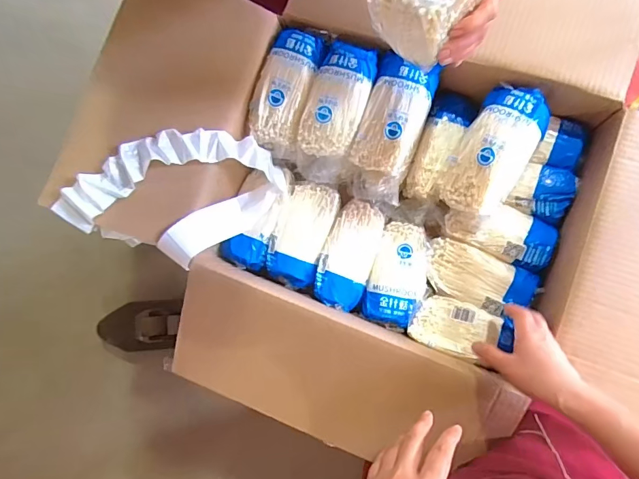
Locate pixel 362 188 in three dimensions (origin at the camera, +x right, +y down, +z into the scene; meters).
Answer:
(0.066, -0.076, 0.632)

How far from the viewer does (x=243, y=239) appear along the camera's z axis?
64.8 cm

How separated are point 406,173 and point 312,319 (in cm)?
26.1

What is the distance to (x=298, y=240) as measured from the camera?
644 millimetres

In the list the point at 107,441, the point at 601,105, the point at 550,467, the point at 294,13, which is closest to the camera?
the point at 550,467

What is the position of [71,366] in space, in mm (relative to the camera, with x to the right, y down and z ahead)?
(-858, 442, 1528)

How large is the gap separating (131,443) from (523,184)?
1.488 meters

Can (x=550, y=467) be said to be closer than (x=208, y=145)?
Yes

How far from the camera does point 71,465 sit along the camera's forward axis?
1496 mm

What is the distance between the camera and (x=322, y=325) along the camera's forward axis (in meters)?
0.547

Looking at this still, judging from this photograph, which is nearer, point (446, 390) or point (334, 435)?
point (446, 390)

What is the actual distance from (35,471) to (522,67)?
1.849 meters

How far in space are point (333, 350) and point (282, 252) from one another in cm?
17.1

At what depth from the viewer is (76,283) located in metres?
1.449

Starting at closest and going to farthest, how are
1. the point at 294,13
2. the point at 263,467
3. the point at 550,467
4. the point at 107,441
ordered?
the point at 550,467
the point at 294,13
the point at 263,467
the point at 107,441

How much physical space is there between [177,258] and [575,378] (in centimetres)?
48.5

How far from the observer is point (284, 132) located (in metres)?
0.603

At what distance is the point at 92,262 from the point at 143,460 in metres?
0.679

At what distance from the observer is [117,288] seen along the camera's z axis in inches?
58.93

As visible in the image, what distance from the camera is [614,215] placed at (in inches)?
19.23

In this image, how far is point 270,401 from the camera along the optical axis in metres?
0.614

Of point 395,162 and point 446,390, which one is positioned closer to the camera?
point 446,390

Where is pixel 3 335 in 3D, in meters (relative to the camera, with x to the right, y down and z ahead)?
(-1.042, 0.317, 1.467)
